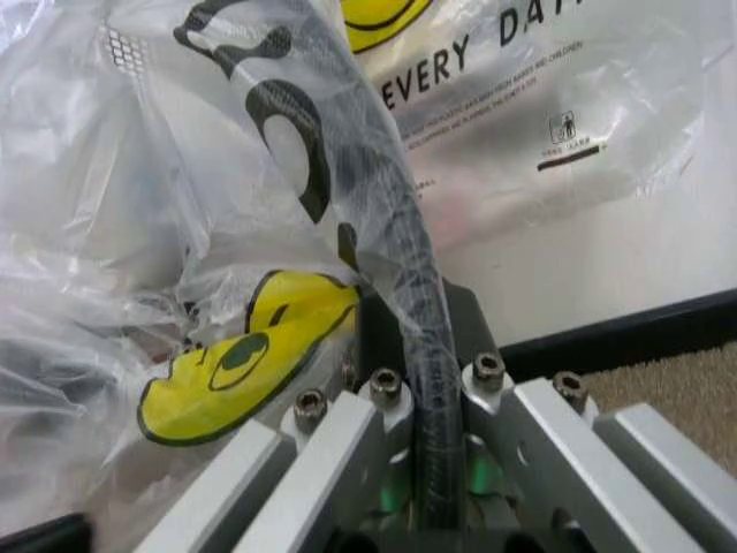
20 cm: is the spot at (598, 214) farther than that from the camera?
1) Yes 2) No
1)
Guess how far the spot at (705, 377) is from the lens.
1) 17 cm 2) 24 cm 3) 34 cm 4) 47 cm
3)
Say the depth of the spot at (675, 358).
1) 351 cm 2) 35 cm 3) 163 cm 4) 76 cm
2)
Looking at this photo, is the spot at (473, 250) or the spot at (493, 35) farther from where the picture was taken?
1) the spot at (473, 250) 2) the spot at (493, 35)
1)
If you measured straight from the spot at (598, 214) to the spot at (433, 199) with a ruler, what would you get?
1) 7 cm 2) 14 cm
2)
